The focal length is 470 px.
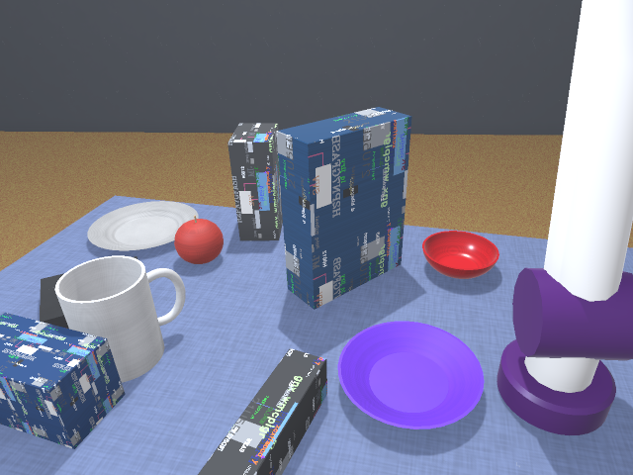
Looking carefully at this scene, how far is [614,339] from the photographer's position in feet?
1.214

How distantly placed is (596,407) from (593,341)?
0.073 metres

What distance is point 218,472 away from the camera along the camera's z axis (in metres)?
0.351

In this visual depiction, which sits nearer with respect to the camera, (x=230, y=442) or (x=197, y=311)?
(x=230, y=442)

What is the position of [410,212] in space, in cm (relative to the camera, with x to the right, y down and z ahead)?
(43.5, -11.6, 214.2)

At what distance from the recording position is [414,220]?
207.5 cm

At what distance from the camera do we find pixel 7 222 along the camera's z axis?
2.162 m

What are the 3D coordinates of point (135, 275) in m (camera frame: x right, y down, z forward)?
(-0.193, 0.041, 0.518)

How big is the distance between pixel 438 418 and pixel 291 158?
0.981 feet

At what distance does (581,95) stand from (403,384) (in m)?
0.307

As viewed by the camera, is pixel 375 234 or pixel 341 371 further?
pixel 375 234

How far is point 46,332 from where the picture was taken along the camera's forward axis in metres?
0.454

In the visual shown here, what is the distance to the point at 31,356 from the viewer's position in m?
0.427

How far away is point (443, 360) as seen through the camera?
0.493 metres

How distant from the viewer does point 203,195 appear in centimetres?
235.7

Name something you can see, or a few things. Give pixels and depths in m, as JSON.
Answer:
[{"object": "plate", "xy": [140, 226], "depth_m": 0.783}, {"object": "bowl", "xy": [460, 253], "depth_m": 0.677}, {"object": "box", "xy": [256, 181], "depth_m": 0.688}]

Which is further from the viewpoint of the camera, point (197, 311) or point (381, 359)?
point (197, 311)

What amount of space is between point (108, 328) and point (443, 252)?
44.4 centimetres
